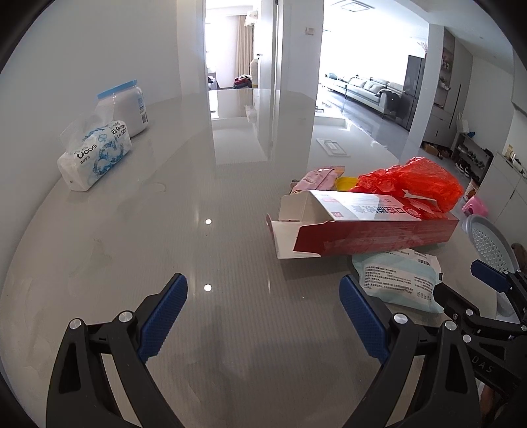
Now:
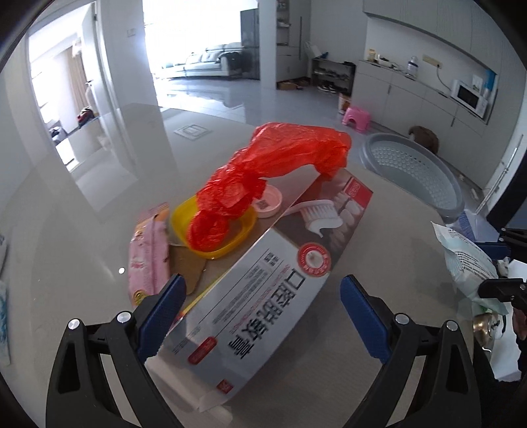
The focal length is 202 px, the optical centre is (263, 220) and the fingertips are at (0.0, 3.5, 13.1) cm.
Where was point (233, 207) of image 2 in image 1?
[383, 193]
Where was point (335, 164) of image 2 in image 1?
[449, 200]
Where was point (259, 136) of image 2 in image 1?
[415, 162]
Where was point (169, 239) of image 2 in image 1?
[334, 185]
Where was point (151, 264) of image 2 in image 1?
[317, 185]
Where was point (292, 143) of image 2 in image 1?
[433, 174]
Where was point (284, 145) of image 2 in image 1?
[428, 173]
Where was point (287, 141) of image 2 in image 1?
[431, 171]
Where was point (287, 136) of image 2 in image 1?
[432, 169]
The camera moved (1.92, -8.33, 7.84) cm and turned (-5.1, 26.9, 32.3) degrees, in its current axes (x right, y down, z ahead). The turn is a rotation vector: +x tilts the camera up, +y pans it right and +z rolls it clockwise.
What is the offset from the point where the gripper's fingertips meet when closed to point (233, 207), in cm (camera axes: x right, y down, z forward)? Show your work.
Match in image 1: (383, 193)
Lens distortion: too large to triangulate
Depth by eye: about 15.7 cm
Right of the camera = (x - centre x) * depth / focal length = (233 - 263) * 15.7 / 202 = -2.3 cm
Down from the camera = (y - centre y) * depth / focal length = (207 - 220) * 15.7 / 202 = -1.0 cm
Offset = (right, down, depth) - fingertips = (-2.3, -1.0, 15.7) - (0.0, 3.5, 13.1) = (-2.3, -4.5, 2.6) cm
Would closing now pinch that exact spot? no
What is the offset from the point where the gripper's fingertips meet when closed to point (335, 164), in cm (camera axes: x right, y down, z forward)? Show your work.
Match in image 1: (449, 200)
Lens distortion: too large to triangulate
Depth by eye: about 14.6 cm
Right of the camera: about 5.6 cm
Down from the camera: about -4.3 cm
Offset = (right, down, depth) - fingertips = (5.6, -4.3, 14.6) - (0.0, 3.5, 13.1) = (5.6, -7.8, 1.5) cm
Would closing now pinch that exact spot? no
